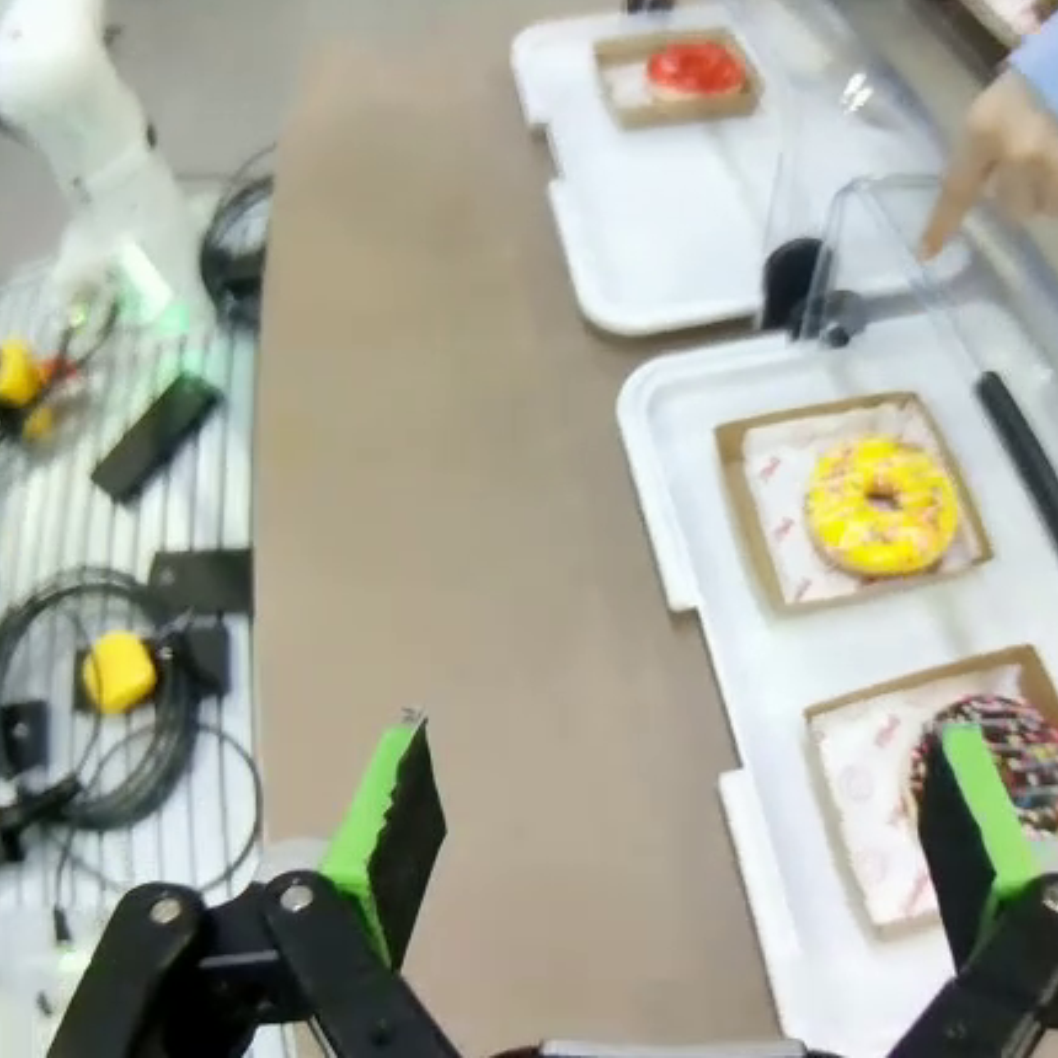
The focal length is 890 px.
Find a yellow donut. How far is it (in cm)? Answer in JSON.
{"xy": [882, 510], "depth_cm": 54.1}
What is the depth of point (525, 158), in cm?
75.5
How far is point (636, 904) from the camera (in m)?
0.434
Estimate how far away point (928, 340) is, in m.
0.610
